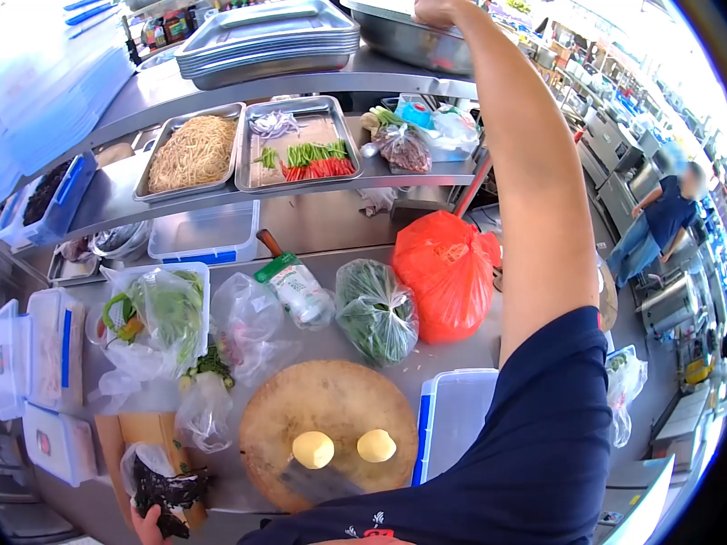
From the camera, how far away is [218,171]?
592 millimetres

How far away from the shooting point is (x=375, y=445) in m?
0.50

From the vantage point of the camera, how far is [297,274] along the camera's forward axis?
30.74 inches

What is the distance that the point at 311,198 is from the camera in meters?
1.21

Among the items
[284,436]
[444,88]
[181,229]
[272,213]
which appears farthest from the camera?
[272,213]

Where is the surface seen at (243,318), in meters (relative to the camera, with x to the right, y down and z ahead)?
(-0.304, 0.119, 0.660)

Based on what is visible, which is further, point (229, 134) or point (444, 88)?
point (229, 134)

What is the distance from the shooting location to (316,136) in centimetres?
69.7

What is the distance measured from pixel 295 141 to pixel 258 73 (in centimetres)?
35.3

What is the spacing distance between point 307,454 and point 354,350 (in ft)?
1.06

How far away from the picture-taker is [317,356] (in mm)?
704

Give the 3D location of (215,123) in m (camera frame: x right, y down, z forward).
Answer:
(-0.407, -0.421, 0.624)

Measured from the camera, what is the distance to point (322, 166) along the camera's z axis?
60.0 cm

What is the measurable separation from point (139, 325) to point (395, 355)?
73.4 centimetres

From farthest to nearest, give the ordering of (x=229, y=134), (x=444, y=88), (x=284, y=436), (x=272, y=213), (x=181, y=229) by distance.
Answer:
(x=272, y=213), (x=181, y=229), (x=229, y=134), (x=284, y=436), (x=444, y=88)

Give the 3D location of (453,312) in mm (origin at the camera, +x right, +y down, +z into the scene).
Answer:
(219, 97, 651)

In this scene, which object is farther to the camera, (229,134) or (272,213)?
(272,213)

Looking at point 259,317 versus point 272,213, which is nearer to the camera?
point 259,317

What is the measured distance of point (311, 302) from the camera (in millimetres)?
717

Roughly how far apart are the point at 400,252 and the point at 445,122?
370 millimetres

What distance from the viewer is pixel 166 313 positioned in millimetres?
540

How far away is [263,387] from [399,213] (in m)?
0.67

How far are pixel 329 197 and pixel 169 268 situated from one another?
85.5 centimetres
